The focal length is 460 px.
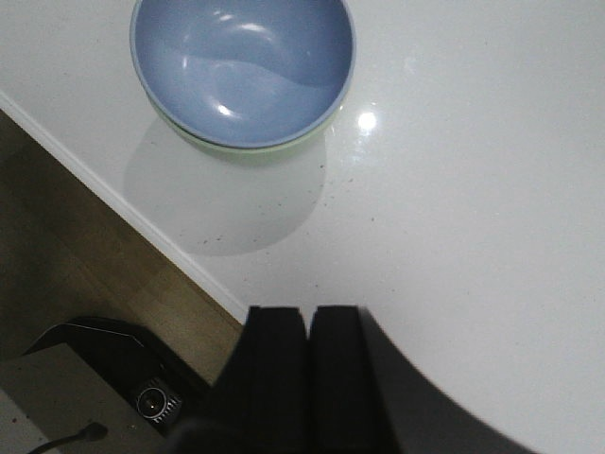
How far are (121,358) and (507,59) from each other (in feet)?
2.752

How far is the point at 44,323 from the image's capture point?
102.4cm

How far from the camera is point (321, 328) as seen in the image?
4.04 inches

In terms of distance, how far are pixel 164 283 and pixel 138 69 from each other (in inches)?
33.76

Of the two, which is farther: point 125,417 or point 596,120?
point 125,417

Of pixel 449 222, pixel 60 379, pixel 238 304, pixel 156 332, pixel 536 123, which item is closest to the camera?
pixel 238 304

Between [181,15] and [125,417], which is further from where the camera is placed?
[125,417]

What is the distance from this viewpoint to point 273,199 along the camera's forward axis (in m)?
0.328

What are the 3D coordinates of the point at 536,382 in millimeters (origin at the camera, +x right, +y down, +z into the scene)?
(148, 104, 293)

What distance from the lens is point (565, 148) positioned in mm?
352

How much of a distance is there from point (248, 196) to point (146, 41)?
11.6 centimetres

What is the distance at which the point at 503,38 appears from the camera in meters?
0.387

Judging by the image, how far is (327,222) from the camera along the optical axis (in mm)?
323

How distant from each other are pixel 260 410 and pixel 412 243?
259mm

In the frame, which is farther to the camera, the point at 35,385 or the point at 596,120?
the point at 35,385

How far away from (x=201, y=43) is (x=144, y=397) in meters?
0.744

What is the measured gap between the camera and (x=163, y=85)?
29.6 centimetres

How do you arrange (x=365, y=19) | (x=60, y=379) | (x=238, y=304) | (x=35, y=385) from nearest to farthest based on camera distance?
(x=238, y=304)
(x=365, y=19)
(x=35, y=385)
(x=60, y=379)

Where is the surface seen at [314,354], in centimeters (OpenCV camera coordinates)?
(0.3, 2.8, 9.5)

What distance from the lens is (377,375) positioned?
3.29 inches

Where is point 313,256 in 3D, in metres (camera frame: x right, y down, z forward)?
(0.009, 0.028, 0.315)

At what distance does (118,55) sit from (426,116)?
0.243m

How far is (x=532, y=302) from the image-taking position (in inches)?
12.23
